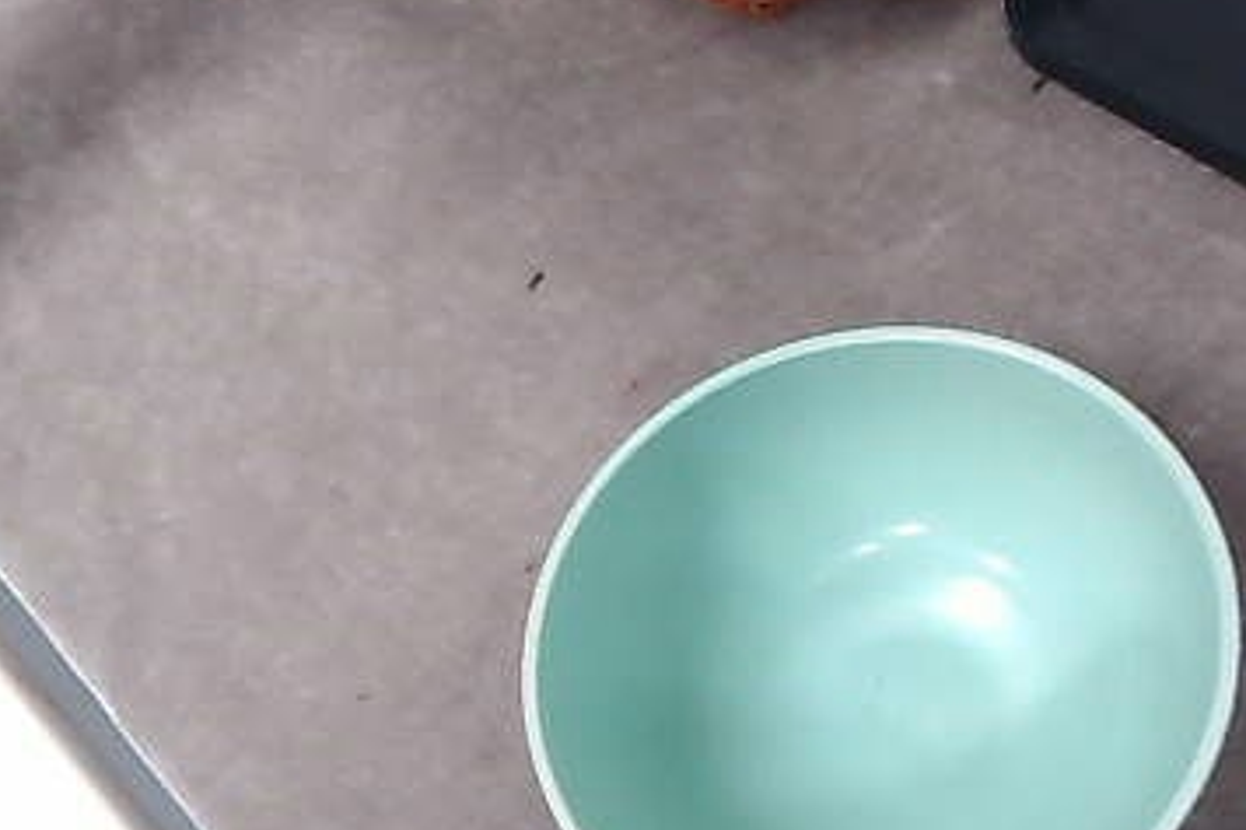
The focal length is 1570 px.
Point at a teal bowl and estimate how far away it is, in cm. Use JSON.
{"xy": [883, 632], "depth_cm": 31.9}
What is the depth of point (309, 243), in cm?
42.3
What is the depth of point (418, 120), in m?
0.422
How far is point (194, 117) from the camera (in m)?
0.457
